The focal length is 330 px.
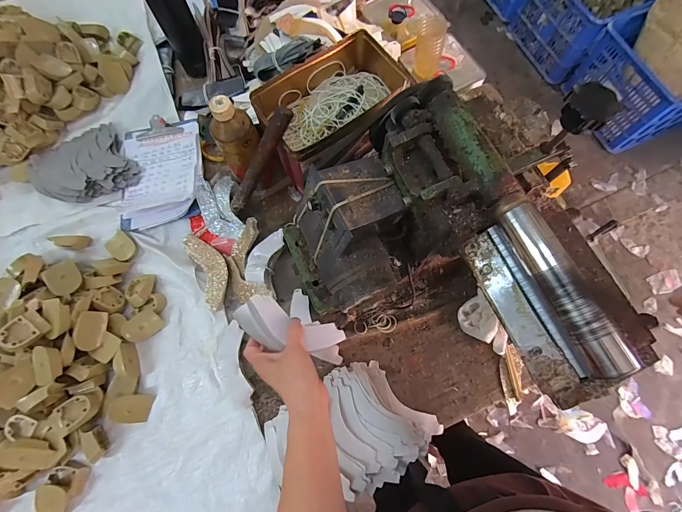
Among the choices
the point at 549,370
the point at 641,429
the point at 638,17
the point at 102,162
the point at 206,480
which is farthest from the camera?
the point at 638,17

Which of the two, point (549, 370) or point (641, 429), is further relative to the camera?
point (641, 429)

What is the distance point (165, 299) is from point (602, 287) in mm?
611

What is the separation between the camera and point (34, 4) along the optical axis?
27.82 inches

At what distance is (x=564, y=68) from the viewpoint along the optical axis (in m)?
1.420

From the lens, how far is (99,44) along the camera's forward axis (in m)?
0.700

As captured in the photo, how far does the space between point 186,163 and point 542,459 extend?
137.4cm

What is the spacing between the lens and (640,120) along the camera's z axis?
4.068ft

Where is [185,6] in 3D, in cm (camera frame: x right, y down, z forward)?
(-28.0, -45.1, 59.1)

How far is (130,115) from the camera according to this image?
67.2cm

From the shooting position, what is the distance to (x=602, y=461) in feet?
3.591

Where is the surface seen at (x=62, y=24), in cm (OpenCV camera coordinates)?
(-57.1, -47.5, 67.2)

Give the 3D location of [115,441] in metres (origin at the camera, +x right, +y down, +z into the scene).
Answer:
(-0.344, 0.283, 0.500)

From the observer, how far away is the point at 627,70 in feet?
4.000

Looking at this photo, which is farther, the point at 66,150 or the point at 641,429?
the point at 641,429

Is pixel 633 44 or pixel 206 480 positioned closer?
pixel 206 480

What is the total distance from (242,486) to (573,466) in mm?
1167

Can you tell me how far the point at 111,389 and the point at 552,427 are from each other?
1298 mm

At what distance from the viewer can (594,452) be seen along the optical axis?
3.606 ft

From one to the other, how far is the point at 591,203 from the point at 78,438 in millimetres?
1729

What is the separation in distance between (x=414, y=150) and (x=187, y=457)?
53.5cm

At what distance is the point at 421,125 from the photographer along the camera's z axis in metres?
0.360

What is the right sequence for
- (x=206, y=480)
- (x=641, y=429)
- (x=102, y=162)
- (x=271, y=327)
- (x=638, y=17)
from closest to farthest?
(x=271, y=327) → (x=206, y=480) → (x=102, y=162) → (x=641, y=429) → (x=638, y=17)
